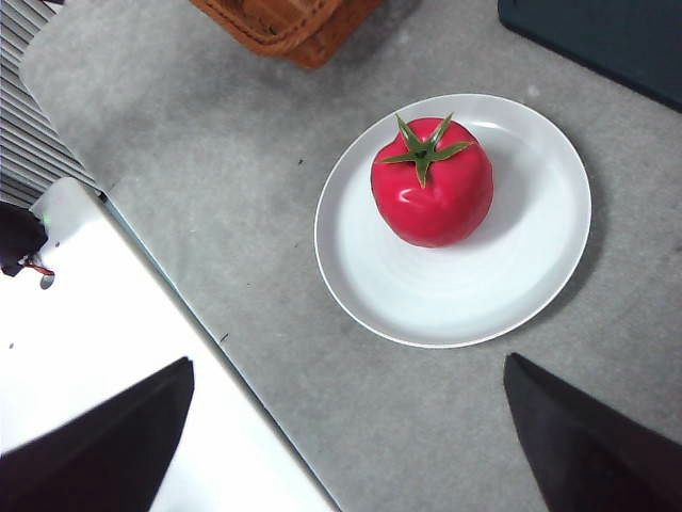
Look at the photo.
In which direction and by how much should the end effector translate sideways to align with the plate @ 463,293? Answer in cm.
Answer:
7.5 to the right
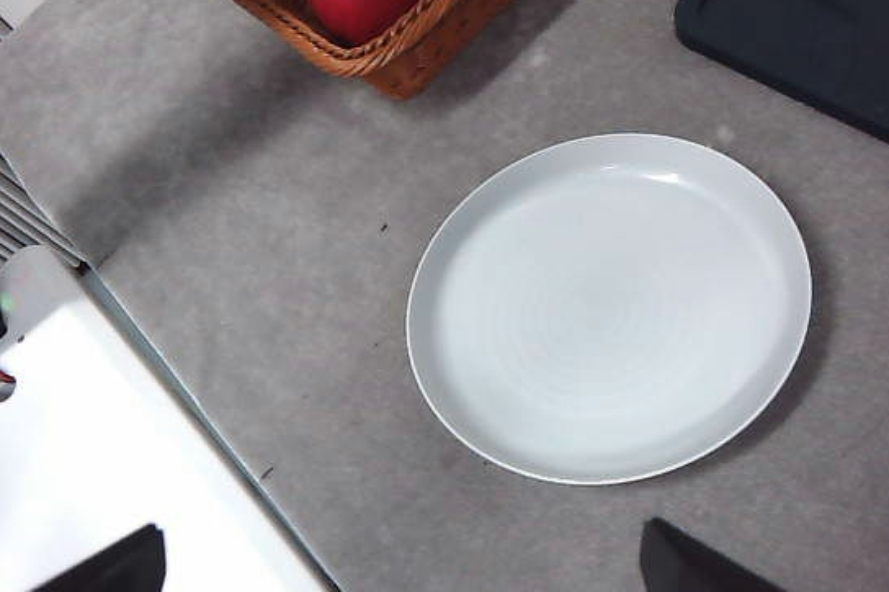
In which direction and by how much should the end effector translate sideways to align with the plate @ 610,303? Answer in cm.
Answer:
10.1 to the right
